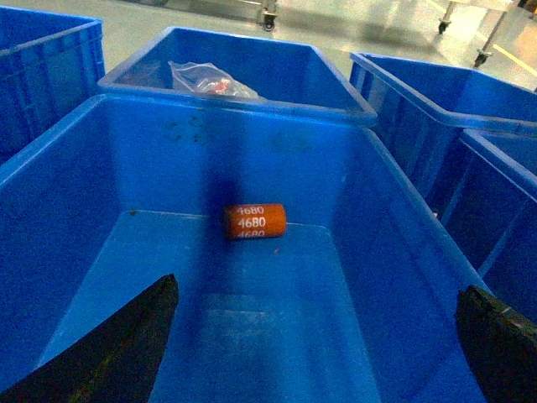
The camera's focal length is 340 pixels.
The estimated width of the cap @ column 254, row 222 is 4.3 cm.
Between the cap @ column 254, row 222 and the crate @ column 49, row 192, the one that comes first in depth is the crate.
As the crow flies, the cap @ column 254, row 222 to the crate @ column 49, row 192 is 22.7 cm.
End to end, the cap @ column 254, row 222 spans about 8.2 cm.
